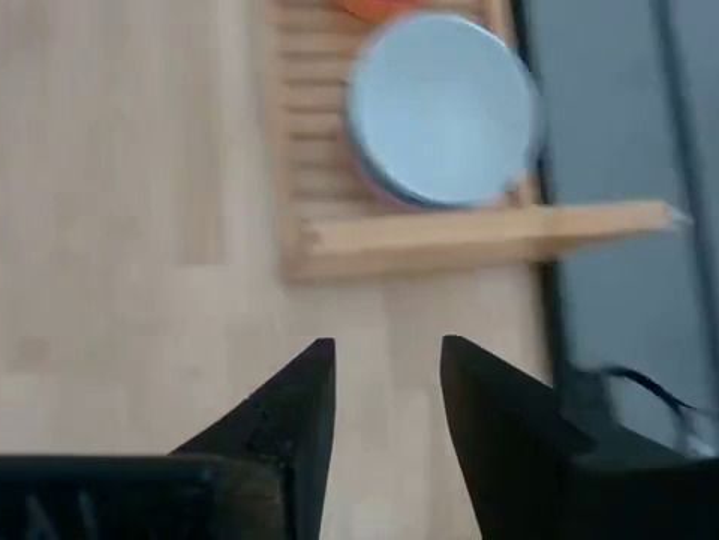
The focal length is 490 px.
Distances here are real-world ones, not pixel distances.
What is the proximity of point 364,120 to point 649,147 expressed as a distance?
5.203 ft

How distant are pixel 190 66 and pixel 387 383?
0.34 metres

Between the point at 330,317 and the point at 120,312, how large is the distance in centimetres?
18.1

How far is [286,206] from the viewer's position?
0.43 meters

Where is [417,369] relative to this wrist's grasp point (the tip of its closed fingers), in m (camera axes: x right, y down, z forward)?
(0.048, 0.075, 0.346)

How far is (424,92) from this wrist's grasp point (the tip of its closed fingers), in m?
0.31

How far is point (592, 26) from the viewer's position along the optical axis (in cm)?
160.9

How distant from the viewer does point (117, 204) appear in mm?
410

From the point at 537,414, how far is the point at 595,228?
0.29 m

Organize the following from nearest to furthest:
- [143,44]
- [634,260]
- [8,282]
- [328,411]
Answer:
[328,411] < [8,282] < [143,44] < [634,260]

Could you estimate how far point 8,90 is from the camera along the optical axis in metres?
0.40

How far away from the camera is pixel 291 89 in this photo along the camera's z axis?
45.3cm

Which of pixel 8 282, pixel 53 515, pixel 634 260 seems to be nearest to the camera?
pixel 53 515

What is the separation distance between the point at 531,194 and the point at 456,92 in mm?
157

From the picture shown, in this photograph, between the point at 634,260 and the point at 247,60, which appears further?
the point at 634,260

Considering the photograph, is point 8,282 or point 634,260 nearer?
point 8,282

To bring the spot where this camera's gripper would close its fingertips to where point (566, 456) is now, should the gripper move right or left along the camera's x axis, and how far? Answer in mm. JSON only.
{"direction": "right", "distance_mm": 19}

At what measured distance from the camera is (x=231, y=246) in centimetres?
42.8

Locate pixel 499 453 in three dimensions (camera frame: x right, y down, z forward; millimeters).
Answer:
(22, 29, 76)

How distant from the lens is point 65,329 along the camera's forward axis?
389 mm

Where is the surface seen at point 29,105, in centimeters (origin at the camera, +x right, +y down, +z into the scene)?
(-28.6, -14.2, 40.2)

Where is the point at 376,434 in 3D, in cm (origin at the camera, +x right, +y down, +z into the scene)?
(1.5, 15.0, 44.0)

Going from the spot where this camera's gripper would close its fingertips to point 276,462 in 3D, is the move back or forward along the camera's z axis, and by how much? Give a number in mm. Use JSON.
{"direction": "back", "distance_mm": 54}

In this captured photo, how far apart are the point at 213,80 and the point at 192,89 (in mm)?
21

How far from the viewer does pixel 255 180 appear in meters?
0.44

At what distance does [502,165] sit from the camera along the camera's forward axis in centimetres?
37.9

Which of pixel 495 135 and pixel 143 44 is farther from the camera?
pixel 143 44
